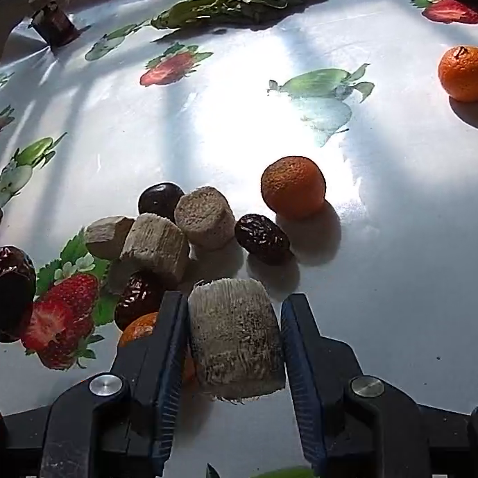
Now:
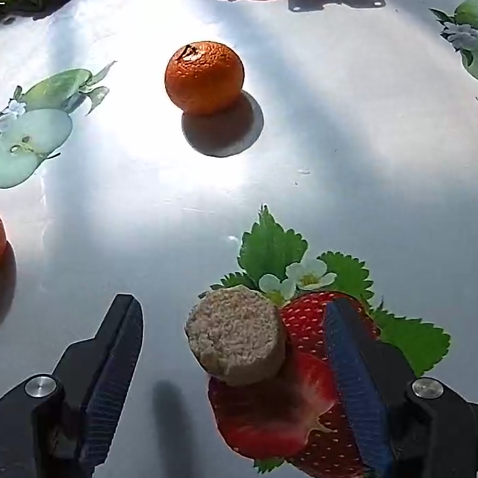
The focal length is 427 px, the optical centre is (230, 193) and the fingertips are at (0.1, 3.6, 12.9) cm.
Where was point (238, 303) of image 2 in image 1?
out of view
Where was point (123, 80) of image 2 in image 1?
[382, 78]
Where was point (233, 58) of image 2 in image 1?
out of view
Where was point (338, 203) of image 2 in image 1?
out of view
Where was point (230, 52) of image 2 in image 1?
out of view
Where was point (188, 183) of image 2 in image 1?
[475, 148]
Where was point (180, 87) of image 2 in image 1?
[456, 79]
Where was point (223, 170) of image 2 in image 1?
out of view
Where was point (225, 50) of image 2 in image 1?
out of view
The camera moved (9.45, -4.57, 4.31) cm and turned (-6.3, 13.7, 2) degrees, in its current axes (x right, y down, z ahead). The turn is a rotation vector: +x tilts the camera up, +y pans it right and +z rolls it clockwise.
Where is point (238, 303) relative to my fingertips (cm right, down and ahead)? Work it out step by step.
In image 1: out of view, so can't triangulate
Depth ≈ 12.0 cm
Right of the camera = (x − centre x) × depth / focal length = (238 − 230) × 12.0 / 427 = 0.2 cm
Down from the camera = (y − centre y) × depth / focal length = (303 − 193) × 12.0 / 427 = 3.1 cm
Offset = (right, down, depth) − fingertips = (0.2, 3.1, 12.0) − (0.1, 3.6, 12.9) = (0.1, -0.5, -0.9) cm
Between the fingers? yes
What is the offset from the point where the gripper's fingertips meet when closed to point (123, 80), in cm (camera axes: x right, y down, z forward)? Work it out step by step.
In image 1: (382, 78)
Lens distortion: too large to triangulate
Depth ≈ 22.8 cm
Right of the camera ≈ -6.0 cm
Down from the camera ≈ -6.3 cm
Offset = (right, down, depth) − fingertips = (-6.0, -6.3, 22.8) − (0.1, 3.6, 12.9) = (-6.1, -9.9, 9.9) cm
Between the fingers? no
